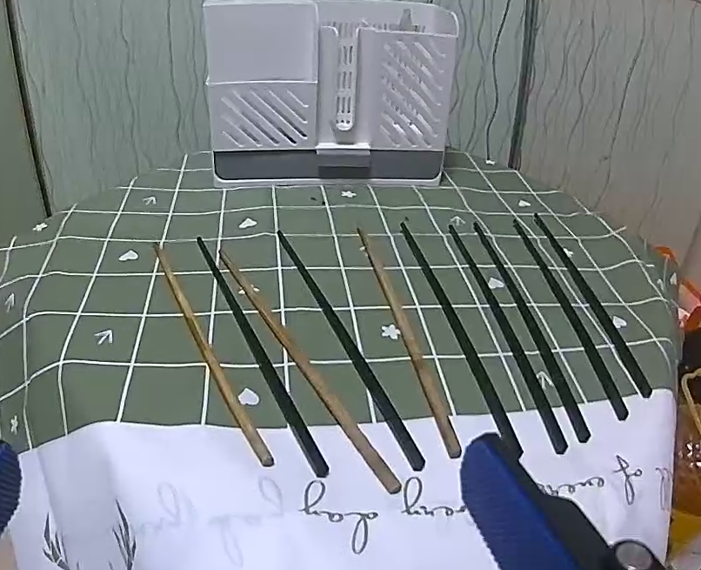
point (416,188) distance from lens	549 mm
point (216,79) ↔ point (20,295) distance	273 mm
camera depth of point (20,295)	358 mm
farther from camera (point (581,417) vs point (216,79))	point (216,79)
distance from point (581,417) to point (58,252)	415 mm
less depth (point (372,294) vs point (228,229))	point (372,294)
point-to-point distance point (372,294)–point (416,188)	196 mm
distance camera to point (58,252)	398 mm
